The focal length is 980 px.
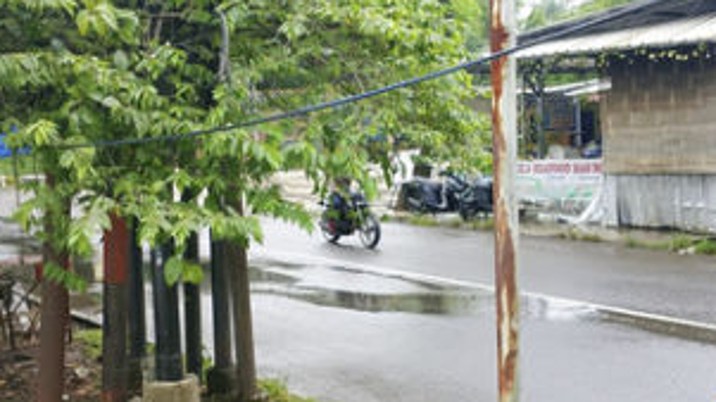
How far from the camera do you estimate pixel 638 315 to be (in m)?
10.8

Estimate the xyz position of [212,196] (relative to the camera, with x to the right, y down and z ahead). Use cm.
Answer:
(-78, -2, 530)

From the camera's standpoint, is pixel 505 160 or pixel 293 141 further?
pixel 293 141

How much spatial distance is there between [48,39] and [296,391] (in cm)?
387

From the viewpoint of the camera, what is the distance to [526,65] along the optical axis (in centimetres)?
2165

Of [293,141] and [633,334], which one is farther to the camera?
[633,334]

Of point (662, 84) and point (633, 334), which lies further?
point (662, 84)

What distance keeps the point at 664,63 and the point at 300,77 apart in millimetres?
13375

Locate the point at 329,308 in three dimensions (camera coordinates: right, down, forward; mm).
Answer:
(-350, 1314, 11941)

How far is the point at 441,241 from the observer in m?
18.5

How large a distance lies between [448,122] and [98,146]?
2.38m

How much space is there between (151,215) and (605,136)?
15.6m

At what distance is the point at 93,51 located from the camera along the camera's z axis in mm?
5504

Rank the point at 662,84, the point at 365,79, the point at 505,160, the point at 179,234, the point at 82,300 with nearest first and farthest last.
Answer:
the point at 505,160, the point at 179,234, the point at 365,79, the point at 82,300, the point at 662,84

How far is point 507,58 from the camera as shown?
3.53 m

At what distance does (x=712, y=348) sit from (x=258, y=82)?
18.2ft

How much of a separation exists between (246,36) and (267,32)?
5.7 inches

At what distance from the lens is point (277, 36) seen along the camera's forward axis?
6.00 metres

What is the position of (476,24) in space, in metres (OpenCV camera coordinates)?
(5.92, -8.72, 49.68)

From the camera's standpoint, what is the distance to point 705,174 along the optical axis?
1708cm

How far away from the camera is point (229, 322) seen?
697 cm

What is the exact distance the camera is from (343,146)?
17.4ft

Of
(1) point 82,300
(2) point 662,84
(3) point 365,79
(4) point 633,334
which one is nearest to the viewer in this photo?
(3) point 365,79
